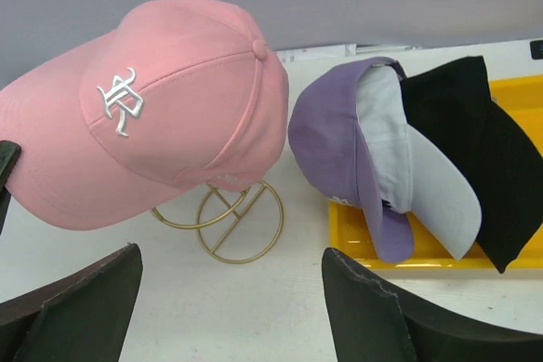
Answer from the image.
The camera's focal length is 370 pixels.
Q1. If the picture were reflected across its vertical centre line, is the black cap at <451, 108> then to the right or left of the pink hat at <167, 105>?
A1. left

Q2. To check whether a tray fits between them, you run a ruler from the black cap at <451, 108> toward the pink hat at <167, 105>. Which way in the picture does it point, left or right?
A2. left

